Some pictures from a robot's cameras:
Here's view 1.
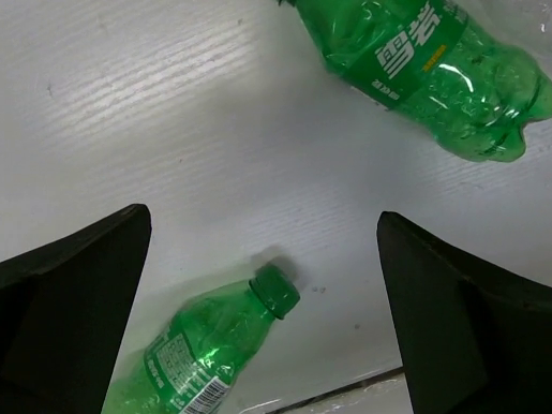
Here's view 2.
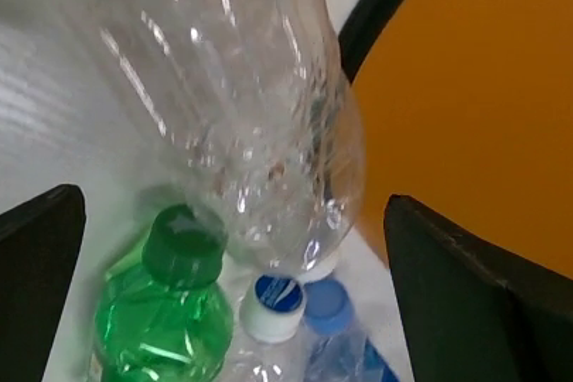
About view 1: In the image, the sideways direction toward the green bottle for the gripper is right.
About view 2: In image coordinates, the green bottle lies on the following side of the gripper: left.
